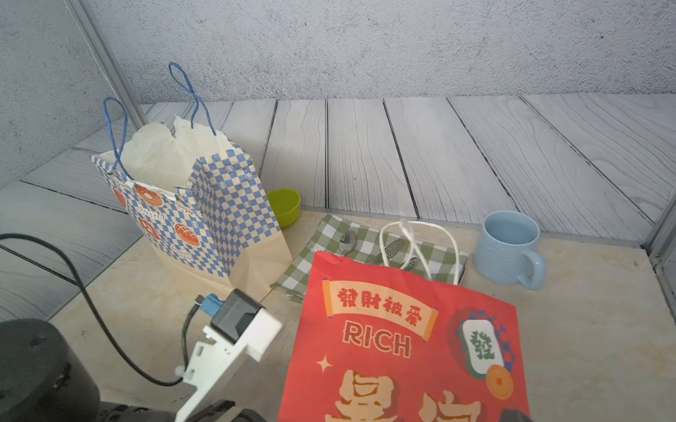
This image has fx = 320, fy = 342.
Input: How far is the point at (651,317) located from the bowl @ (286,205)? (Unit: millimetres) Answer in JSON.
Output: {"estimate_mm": 680}
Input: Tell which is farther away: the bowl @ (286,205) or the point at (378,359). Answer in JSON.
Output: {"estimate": "bowl @ (286,205)"}
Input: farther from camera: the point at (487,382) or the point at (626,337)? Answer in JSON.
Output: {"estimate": "point at (626,337)"}
